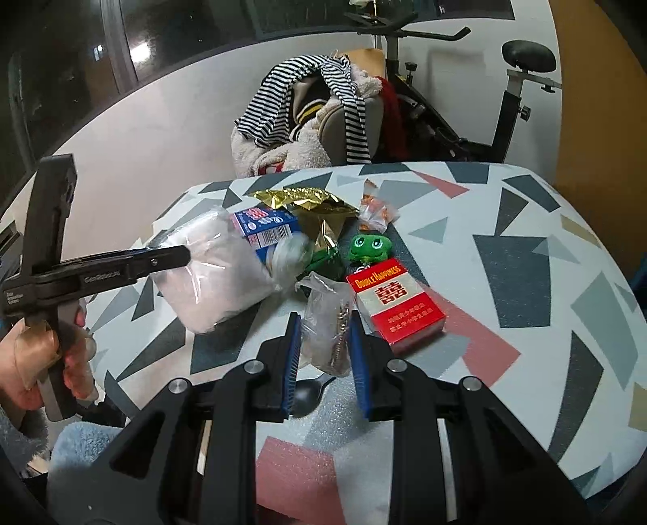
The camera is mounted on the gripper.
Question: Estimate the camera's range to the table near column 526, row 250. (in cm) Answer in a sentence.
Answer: Seen from the camera, the table near column 526, row 250 lies at a depth of 23.4 centimetres.

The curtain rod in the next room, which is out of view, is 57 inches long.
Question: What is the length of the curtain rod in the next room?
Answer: 57 inches

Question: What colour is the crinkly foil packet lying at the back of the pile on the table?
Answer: Gold

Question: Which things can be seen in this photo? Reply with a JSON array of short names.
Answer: ["table", "exercise bike", "striped cloth", "plastic bag with white contents", "foil packet", "blue and white box", "red box", "green frog-like toy", "dark spoon", "gripper", "hand"]

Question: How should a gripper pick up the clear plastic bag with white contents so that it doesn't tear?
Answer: Gently, with a light grip

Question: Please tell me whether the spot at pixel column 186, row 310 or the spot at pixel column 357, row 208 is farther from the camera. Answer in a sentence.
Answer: Out of the spot at pixel column 186, row 310 and the spot at pixel column 357, row 208, the one further from the camera is the spot at pixel column 357, row 208.

